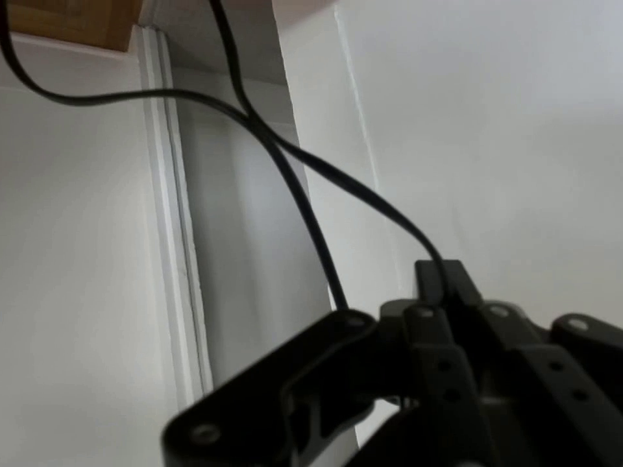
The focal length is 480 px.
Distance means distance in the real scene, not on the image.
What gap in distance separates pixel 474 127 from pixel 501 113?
0.081 ft

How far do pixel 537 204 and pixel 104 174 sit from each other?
133.1 centimetres

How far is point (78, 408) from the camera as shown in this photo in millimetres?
1178

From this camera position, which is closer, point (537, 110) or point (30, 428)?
point (537, 110)

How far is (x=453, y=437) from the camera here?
0.073 m

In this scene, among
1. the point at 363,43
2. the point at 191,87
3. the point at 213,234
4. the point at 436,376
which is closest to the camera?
the point at 436,376

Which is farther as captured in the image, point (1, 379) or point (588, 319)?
point (1, 379)

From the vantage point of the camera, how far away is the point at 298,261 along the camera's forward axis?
162.6cm

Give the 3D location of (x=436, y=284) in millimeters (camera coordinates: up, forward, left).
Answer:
(-16, 145, -39)

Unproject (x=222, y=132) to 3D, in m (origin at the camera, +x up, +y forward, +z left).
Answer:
(0.347, 1.665, 0.301)

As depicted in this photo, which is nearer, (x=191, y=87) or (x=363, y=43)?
(x=363, y=43)

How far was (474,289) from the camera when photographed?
0.140 m

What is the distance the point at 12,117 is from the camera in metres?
1.352

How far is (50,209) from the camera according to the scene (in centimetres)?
131.1

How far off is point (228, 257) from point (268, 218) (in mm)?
209

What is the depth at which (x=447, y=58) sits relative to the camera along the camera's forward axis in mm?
371

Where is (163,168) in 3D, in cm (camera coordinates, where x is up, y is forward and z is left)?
(17.8, 134.9, 40.4)

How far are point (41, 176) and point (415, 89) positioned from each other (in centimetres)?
122.8

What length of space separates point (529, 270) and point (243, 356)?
1.207m

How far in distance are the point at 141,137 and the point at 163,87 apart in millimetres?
160

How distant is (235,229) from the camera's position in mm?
1560

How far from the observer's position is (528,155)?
1.021ft

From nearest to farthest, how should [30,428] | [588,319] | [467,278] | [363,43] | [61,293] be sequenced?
[588,319], [467,278], [363,43], [30,428], [61,293]
